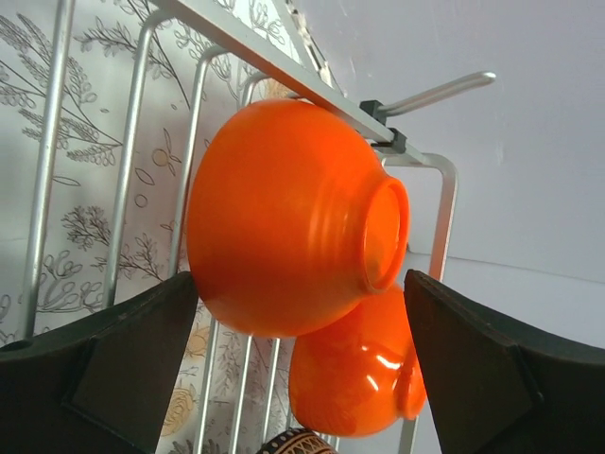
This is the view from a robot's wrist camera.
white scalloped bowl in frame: no
lateral move to align with the glossy red-orange round bowl @ <284, 218>: left by 5 millimeters
